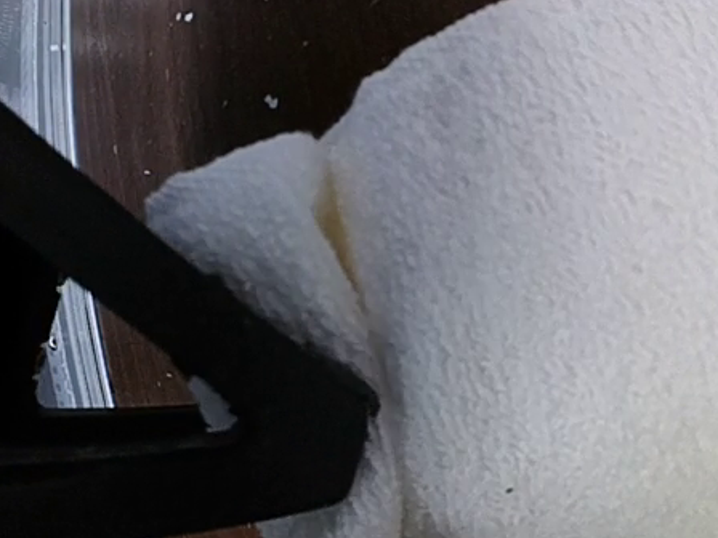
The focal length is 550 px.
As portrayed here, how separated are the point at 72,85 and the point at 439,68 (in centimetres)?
22.6

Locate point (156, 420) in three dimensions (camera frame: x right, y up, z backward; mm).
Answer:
(-38, -28, -94)

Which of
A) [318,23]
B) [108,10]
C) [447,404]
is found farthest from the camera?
[108,10]

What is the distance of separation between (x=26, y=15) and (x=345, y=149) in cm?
37.9

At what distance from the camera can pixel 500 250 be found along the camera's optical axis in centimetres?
6.2

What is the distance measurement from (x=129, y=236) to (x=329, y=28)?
0.192 ft

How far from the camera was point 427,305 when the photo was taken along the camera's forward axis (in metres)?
0.069

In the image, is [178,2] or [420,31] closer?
[420,31]

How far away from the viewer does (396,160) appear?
0.072 metres

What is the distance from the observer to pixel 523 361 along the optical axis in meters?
0.061

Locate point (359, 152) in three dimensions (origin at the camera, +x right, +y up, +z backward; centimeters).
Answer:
(0.0, 1.6, -7.6)

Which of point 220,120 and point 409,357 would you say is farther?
point 220,120

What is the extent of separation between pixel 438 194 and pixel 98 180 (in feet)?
0.583

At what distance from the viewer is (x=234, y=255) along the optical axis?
67 millimetres

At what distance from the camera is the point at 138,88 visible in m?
0.161

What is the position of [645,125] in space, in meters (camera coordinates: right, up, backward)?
(0.029, 0.015, -0.048)

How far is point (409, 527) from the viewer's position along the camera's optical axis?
0.239 ft

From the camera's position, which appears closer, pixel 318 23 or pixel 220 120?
pixel 318 23

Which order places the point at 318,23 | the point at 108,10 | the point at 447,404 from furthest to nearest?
1. the point at 108,10
2. the point at 318,23
3. the point at 447,404

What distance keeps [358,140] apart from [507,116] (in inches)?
0.93

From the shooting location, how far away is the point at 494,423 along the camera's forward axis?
63mm

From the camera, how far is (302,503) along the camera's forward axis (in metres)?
0.066
